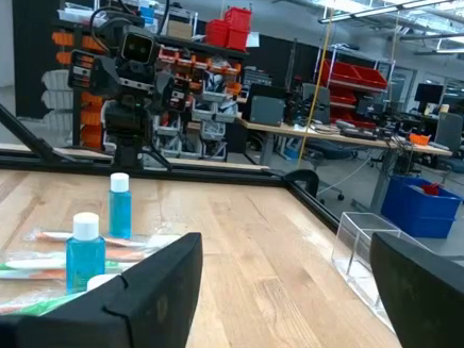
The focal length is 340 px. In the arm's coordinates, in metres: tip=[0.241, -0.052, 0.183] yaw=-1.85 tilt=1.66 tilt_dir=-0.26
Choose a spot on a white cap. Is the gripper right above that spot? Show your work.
White cap: pixel (86, 220)
Spot straight below the gripper: below the image
Gap right in the image ≈ -0.154 m
Gap up in the image ≈ 0.200 m
Image right, in the arm's axes = (cos(yaw), sin(yaw)) = (cos(-1.85), sin(-1.85)) = (-0.276, -0.961)
Image up, in the arm's axes = (-sin(yaw), cos(yaw)) = (0.961, -0.276)
Move = gap right × image right + gap up × image up = -0.154 × (-0.276, -0.961) + 0.200 × (0.961, -0.276) = (0.235, 0.093) m
New position = tip + move = (0.241, -0.052) + (0.235, 0.093) = (0.476, 0.041) m
Distance to move = √(0.235² + 0.093²) = 0.253 m
Lined up (within 0.02 m)? 0.253 ≥ 0.02, so no
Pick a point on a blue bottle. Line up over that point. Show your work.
Blue bottle: pixel (84, 244)
Spot straight below the gripper: below the image
Gap right in the image ≈ -0.155 m
Gap up in the image ≈ 0.199 m
Image right, in the arm's axes = (cos(yaw), sin(yaw)) = (cos(-1.85), sin(-1.85)) = (-0.276, -0.961)
Image up, in the arm's axes = (-sin(yaw), cos(yaw)) = (0.961, -0.276)
Move = gap right × image right + gap up × image up = -0.155 × (-0.276, -0.961) + 0.199 × (0.961, -0.276) = (0.234, 0.094) m
New position = tip + move = (0.241, -0.052) + (0.234, 0.094) = (0.475, 0.042) m
Distance to move = √(0.234² + 0.094²) = 0.252 m
Lined up already (within 0.02 m)? 0.252 ≥ 0.02, so no
